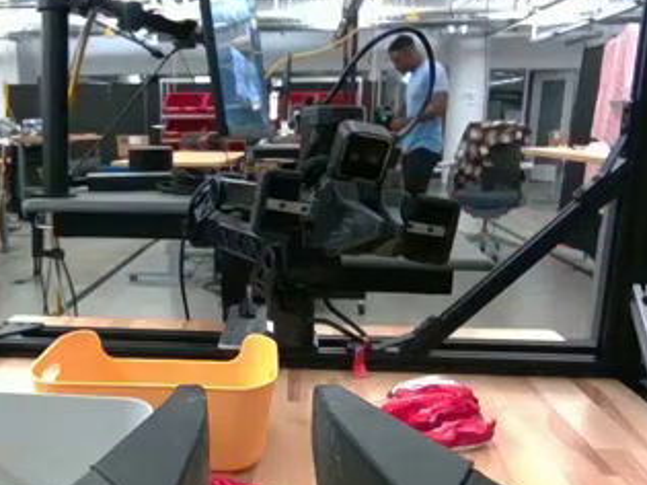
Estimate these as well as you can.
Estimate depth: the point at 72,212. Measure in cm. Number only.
109.6
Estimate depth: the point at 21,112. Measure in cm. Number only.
477.2
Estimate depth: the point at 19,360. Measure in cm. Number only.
73.3
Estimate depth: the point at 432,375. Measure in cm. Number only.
76.9
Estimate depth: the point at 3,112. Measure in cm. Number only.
480.5
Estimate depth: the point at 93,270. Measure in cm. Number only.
417.1
